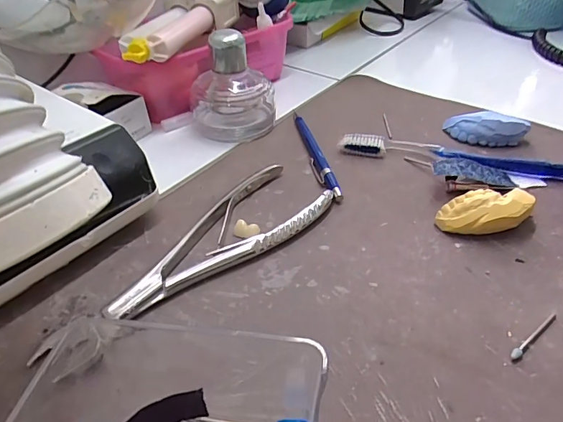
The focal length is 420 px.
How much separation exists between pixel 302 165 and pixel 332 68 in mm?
301

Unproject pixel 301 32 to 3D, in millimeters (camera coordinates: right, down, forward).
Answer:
(27, -229, 542)

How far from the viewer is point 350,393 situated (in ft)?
0.646

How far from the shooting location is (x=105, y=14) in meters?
0.349

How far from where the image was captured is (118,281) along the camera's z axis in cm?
25.5

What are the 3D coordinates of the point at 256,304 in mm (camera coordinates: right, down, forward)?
(-14, 53, 239)

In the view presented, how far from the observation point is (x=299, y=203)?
303mm

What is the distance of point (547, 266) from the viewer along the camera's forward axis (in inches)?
9.87

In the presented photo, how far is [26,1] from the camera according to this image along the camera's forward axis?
0.365m

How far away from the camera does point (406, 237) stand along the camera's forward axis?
0.896 feet

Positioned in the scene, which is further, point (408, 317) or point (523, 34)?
point (523, 34)

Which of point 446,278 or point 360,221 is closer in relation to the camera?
point 446,278

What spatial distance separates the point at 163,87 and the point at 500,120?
0.289 m

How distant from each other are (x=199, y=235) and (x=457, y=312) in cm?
16.5

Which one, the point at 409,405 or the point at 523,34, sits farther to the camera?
the point at 523,34

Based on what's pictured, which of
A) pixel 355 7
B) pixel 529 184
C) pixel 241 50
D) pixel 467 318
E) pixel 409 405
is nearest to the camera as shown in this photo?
pixel 409 405

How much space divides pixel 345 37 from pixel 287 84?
0.160 m

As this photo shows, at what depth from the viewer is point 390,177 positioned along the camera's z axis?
1.067 ft

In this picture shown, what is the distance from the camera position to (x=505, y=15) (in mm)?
576

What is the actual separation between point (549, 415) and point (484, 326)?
49 millimetres

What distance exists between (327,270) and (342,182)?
3.48 inches

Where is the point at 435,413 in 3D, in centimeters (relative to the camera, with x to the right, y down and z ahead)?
(7.0, 9.2, 18.8)

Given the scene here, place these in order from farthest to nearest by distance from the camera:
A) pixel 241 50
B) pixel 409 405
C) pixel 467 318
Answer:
pixel 241 50, pixel 467 318, pixel 409 405
